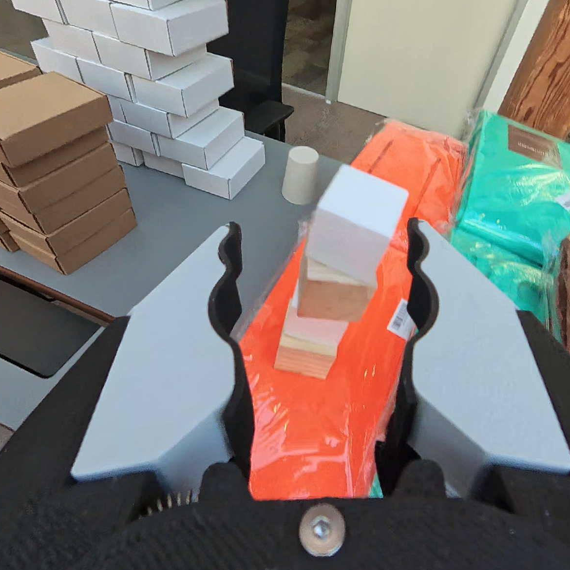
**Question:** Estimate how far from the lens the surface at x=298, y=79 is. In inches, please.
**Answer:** It's roughly 112.3in from the lens.

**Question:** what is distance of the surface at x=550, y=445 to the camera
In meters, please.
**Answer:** Approximately 0.061m.

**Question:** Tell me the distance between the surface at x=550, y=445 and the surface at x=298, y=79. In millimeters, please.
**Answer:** Estimated: 3209mm.

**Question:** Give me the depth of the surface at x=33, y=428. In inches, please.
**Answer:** 2.9in or so.

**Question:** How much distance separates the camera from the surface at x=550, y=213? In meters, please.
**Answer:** The surface at x=550, y=213 sits about 0.488m away.

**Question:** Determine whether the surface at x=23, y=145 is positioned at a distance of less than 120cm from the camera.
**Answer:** yes

